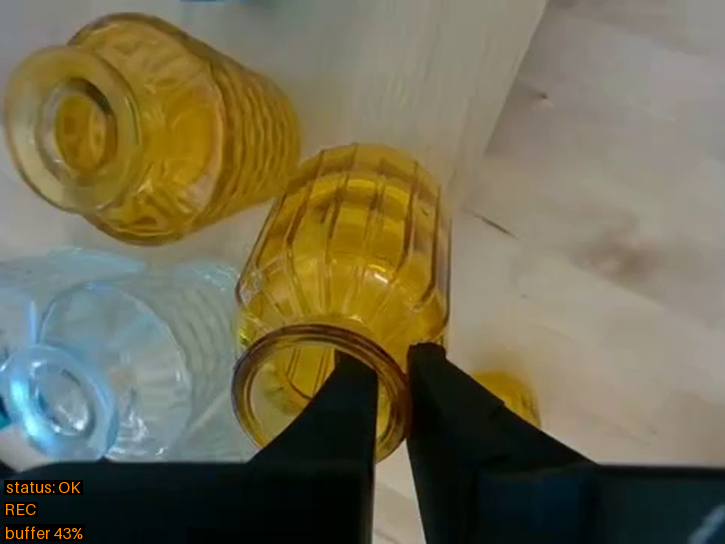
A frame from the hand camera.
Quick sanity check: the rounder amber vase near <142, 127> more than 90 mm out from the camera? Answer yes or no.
yes
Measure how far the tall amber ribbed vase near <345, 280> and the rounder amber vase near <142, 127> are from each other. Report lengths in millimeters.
74
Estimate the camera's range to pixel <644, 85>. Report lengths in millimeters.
302
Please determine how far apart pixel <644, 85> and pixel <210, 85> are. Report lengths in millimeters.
272
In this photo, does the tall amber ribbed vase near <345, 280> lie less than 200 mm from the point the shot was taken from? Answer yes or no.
yes
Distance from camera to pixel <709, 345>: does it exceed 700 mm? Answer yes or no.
no
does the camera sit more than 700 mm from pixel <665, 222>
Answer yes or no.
no
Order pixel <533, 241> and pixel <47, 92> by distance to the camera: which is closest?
pixel <47, 92>
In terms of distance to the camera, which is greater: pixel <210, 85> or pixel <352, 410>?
pixel <210, 85>
